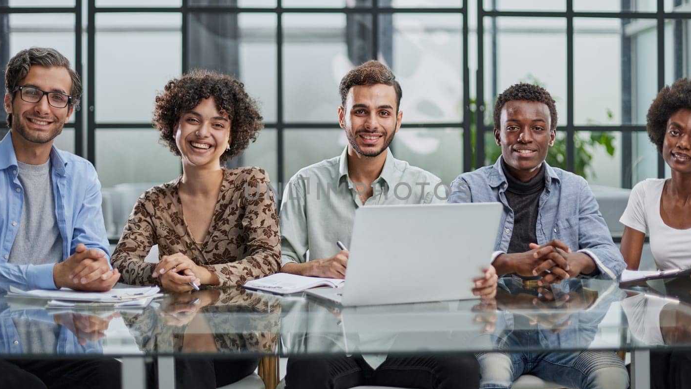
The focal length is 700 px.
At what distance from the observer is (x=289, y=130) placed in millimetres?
3979

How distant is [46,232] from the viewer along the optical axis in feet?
7.25

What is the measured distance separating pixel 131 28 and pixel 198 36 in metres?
0.41

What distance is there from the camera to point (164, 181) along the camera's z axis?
4.04 meters

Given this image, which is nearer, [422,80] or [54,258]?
[54,258]

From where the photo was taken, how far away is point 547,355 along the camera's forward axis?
1899 millimetres

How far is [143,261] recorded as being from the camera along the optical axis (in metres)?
2.16

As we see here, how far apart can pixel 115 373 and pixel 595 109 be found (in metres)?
3.11

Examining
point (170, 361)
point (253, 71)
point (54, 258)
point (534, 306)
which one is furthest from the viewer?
point (253, 71)

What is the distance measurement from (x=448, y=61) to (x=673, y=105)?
161 cm

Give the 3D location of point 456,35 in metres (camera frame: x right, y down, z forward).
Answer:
(0.63, -0.90, 3.98)

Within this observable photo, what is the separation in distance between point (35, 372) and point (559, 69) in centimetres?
317

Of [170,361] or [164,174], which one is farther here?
[164,174]

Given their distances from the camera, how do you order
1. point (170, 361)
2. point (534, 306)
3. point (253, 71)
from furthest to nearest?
point (253, 71) > point (534, 306) > point (170, 361)

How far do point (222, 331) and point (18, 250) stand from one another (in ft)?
3.58

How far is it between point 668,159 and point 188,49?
8.47 ft

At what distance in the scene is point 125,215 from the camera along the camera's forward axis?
3987 mm

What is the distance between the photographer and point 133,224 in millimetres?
2246

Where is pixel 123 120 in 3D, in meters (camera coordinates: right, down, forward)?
(-1.27, -0.42, 4.02)

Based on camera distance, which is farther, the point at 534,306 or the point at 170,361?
the point at 534,306

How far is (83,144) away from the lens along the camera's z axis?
3.95 meters

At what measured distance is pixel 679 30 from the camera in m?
3.95

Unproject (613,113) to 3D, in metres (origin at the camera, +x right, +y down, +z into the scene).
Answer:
(1.53, -0.47, 3.99)
